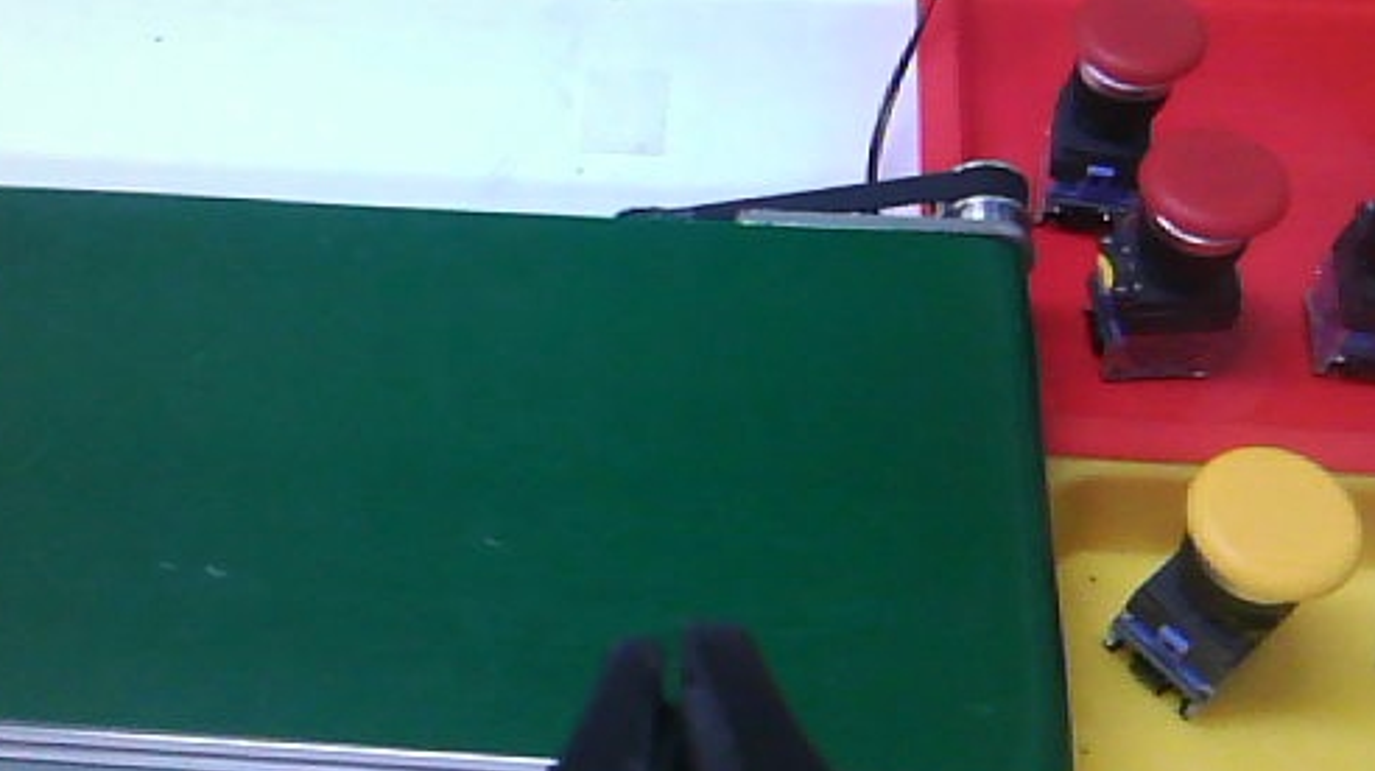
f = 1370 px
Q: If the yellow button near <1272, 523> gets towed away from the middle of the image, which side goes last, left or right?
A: left
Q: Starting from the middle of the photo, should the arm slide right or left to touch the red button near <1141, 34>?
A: right
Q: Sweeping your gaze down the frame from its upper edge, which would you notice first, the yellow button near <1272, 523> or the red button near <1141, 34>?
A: the red button
